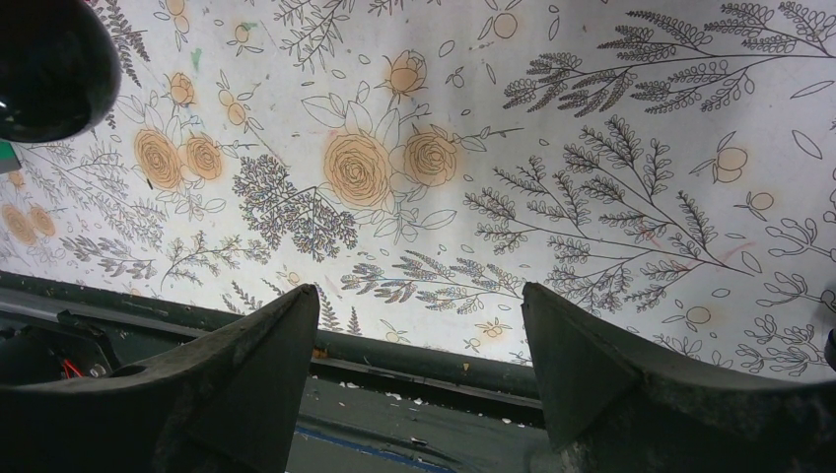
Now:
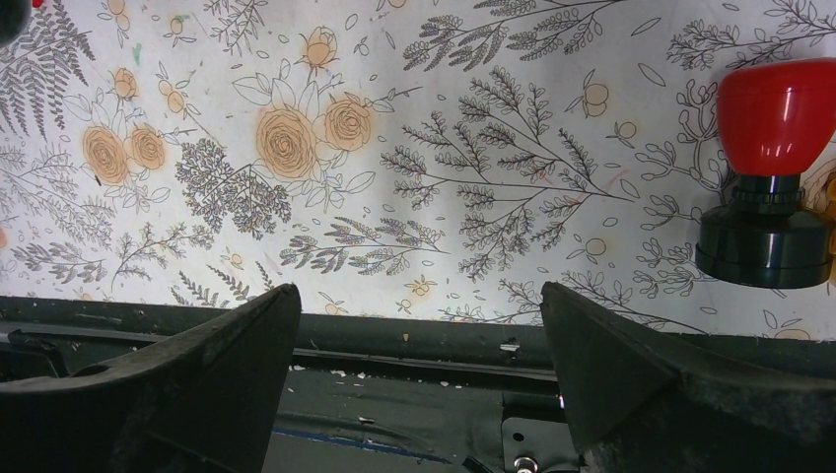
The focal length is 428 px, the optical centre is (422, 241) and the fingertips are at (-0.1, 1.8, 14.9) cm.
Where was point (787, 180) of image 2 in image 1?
out of view
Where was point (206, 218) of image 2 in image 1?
[263, 234]
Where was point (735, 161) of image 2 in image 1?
out of view
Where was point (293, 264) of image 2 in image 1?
[355, 290]
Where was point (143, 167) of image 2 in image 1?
[198, 175]
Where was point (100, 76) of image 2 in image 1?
[154, 78]
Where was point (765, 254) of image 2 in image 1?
out of view
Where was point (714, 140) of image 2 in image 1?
out of view
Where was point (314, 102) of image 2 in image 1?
[394, 131]
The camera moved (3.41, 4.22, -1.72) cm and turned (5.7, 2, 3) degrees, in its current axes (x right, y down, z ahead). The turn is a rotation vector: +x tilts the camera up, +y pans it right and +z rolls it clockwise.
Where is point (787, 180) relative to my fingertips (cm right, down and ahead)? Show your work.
Match in image 1: out of view, so can't triangulate
Depth by eye ≈ 14.8 cm
Right of the camera ≈ 12.8 cm
Down from the camera ≈ -2.1 cm
From the fingertips = (right, down, depth) - fingertips = (12.8, -2.1, 14.8) - (-0.1, 1.8, 14.9) = (12.9, -3.9, -0.1) cm
Is that point where the fingertips would close? no
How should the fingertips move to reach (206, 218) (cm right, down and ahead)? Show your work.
Match in image 1: (263, 234)
Lens distortion: small
Corrected for the turn = (263, 234) rotated by (-5.7, -2, -3) degrees = (246, 286)
Disparity in y = 286 - 218 = 68 px
Pixels from centre = 286 - 241 = 45 px
Depth = (focal length * move down - pixels from centre * move ahead) / disparity = (428 * 4.22 - 45 * (-1.72)) / 68 = (1806.16 - (-77.4)) / 68 = 1883.56 / 68 = 27.7 cm
Right of the camera = (x - centre x) * depth / focal length = (206 - 422) * 27.7 / 428 = -14.0 cm
Down from the camera = (y - centre y) * depth / focal length = (218 - 241) * 27.7 / 428 = -1.5 cm
From the fingertips = (right, down, depth) - fingertips = (-14.0, -1.5, 27.7) - (-0.1, 1.8, 14.9) = (-13.9, -3.3, 12.8) cm
Is that point where the fingertips would close? no
